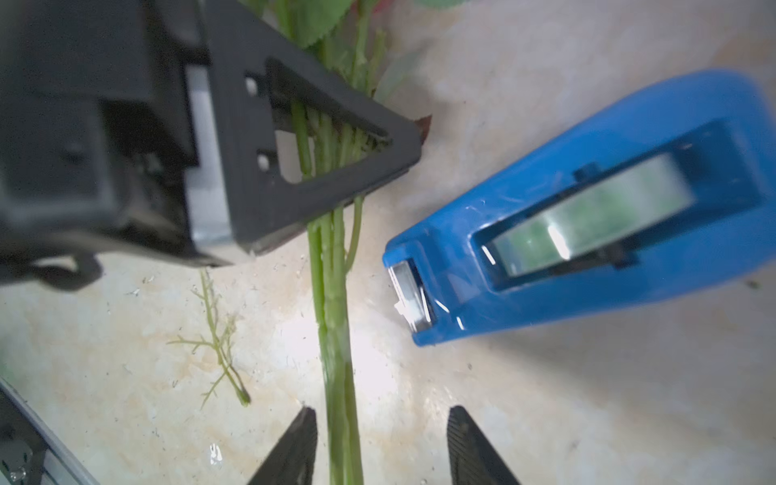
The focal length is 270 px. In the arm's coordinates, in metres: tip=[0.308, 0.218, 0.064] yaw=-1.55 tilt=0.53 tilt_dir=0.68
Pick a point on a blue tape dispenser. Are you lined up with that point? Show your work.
Blue tape dispenser: at (631, 214)
Going straight down, the gripper lands at: (419, 347)
Gap right in the picture ≈ 0.067 m
Gap up in the picture ≈ 0.061 m
Picture right, in the arm's axes = (cos(yaw), sin(yaw)) = (cos(-1.55), sin(-1.55)) = (0.021, -1.000)
Picture up, in the arm's axes = (-sin(yaw), cos(yaw)) = (1.000, 0.021)
Move = gap right × picture right + gap up × picture up = 0.067 × (0.021, -1.000) + 0.061 × (1.000, 0.021) = (0.062, -0.066) m
New position = tip + move = (0.308, 0.218) + (0.062, -0.066) = (0.370, 0.152) m
Length of the move = √(0.062² + (-0.066)²) = 0.091 m
Lined up (within 0.02 m)? 0.091 ≥ 0.02, so no
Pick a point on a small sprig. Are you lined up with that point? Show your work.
Small sprig: at (219, 344)
Going straight down, the gripper lands at: (419, 347)
Gap right in the picture ≈ -0.144 m
Gap up in the picture ≈ -0.017 m
Picture right, in the arm's axes = (cos(yaw), sin(yaw)) = (cos(-1.55), sin(-1.55)) = (0.021, -1.000)
Picture up, in the arm's axes = (-sin(yaw), cos(yaw)) = (1.000, 0.021)
Move = gap right × picture right + gap up × picture up = -0.144 × (0.021, -1.000) + (-0.017) × (1.000, 0.021) = (-0.020, 0.144) m
New position = tip + move = (0.308, 0.218) + (-0.020, 0.144) = (0.288, 0.362) m
Length of the move = √((-0.020)² + 0.144²) = 0.145 m
Lined up (within 0.02 m)? 0.145 ≥ 0.02, so no
